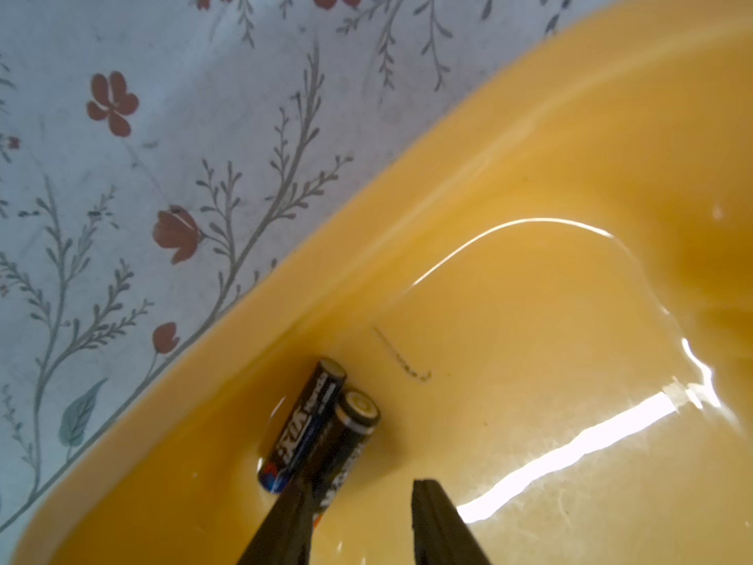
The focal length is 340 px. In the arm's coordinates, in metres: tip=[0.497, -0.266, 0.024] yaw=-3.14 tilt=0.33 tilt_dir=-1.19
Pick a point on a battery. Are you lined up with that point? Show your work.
Battery: at (310, 415)
Spot straight below the gripper: (379, 458)
Offset right in the image ≈ -0.020 m
Offset up in the image ≈ 0.017 m
Image right, in the arm's axes = (cos(yaw), sin(yaw)) = (cos(-3.14), sin(-3.14)) = (-1.000, -0.002)
Image up, in the arm's axes = (-sin(yaw), cos(yaw)) = (0.002, -1.000)
Move = offset right * image right + offset up * image up = -0.020 * (-1.000, -0.002) + 0.017 * (0.002, -1.000) = (0.020, -0.017) m
Goal = tip + move = (0.497, -0.266) + (0.020, -0.017) = (0.517, -0.283) m
Distance to move = sqrt(0.020^2 + (-0.017)^2) = 0.026 m
Lined up (within 0.02 m)? 0.026 >= 0.02, so no
